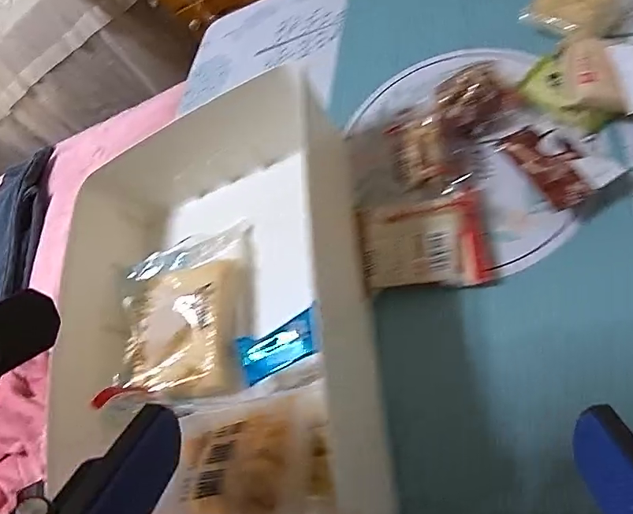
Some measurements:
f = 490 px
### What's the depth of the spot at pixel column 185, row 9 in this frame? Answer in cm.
130.5

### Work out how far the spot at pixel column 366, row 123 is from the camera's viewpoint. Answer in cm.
38.1

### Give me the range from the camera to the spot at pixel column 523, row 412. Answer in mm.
240

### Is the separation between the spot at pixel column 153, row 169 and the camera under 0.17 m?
No.

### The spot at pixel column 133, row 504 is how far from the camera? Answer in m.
0.088

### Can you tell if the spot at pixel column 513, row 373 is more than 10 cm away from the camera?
Yes.

